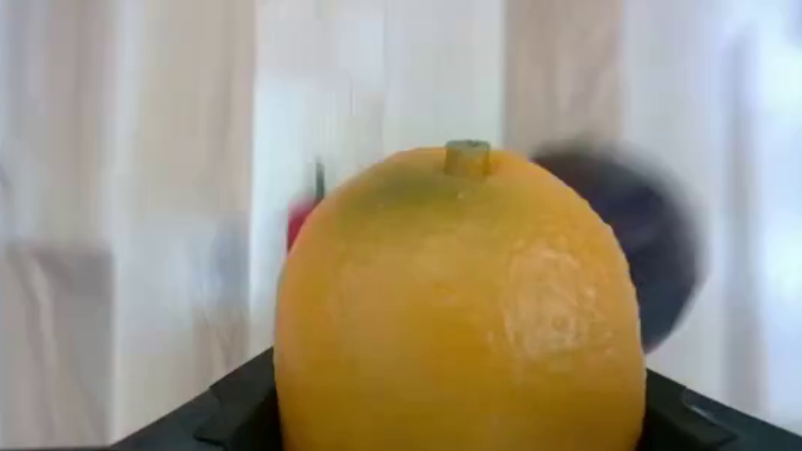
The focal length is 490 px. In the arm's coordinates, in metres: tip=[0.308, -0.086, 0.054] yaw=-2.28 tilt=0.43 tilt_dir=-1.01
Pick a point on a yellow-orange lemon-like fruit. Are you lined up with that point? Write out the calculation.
Yellow-orange lemon-like fruit: at (459, 339)
Going straight down, the gripper lands at: (433, 353)
Offset right in the picture ≈ -0.009 m, ignoring height (the point only appears right of the landing spot because of the viewpoint)
Offset up in the picture ≈ 0.008 m
Picture right, in the arm's axes = (cos(yaw), sin(yaw)) = (cos(-2.28), sin(-2.28)) = (-0.651, -0.759)
Picture up, in the arm's axes = (-sin(yaw), cos(yaw)) = (0.759, -0.651)
Move = offset right × picture right + offset up × picture up = -0.009 × (-0.651, -0.759) + 0.008 × (0.759, -0.651) = (0.012, 0.002) m
Goal = tip + move = (0.308, -0.086) + (0.012, 0.002) = (0.320, -0.084) m
Distance to move = √(0.012² + 0.002²) = 0.012 m
Lined up (within 0.02 m)? 0.012 < 0.02, so yes
